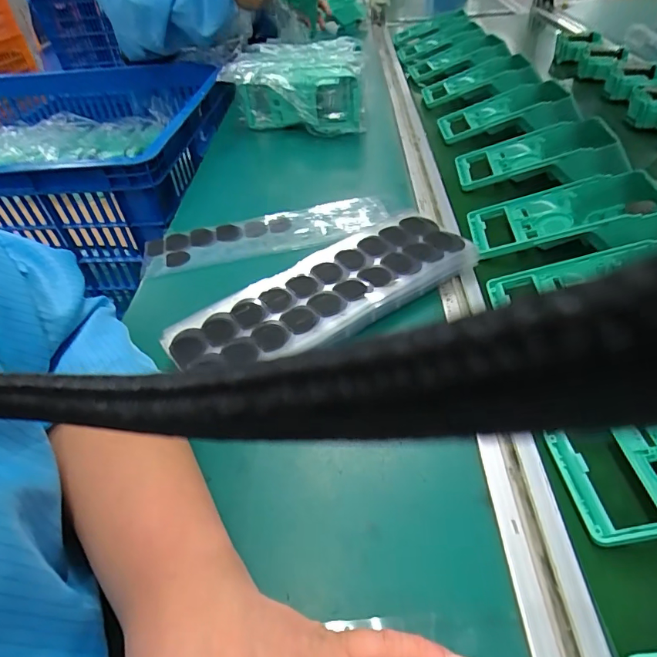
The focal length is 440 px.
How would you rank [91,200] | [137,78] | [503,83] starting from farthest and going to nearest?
[137,78] > [503,83] > [91,200]

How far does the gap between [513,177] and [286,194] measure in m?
0.359

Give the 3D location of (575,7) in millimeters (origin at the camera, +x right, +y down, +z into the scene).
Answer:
(823, -1070, 1546)

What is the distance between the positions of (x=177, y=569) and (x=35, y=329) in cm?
15.6

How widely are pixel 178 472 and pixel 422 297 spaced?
0.263 meters

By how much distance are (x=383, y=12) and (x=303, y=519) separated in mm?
1398

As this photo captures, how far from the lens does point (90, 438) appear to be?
23.0 centimetres

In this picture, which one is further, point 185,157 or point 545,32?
point 545,32

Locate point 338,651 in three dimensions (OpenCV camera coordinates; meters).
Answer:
(0.004, 0.133, 0.176)

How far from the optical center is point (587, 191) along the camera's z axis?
0.469 metres

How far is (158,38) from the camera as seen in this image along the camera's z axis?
92.8cm

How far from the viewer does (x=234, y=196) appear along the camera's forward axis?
30.31 inches

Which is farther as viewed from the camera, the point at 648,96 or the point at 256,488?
the point at 648,96

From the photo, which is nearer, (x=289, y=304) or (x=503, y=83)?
(x=289, y=304)

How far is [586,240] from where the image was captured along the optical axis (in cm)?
43.2

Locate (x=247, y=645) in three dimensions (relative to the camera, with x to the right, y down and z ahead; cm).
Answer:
(-3.2, 12.5, 16.9)

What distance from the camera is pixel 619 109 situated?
70.8 centimetres

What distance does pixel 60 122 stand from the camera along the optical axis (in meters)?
1.026

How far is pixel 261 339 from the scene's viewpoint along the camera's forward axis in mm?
352

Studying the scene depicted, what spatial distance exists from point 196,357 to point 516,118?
546 millimetres

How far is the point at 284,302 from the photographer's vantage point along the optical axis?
0.385 metres

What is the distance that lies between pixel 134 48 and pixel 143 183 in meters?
0.567

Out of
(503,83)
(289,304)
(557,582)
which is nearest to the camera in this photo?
(557,582)
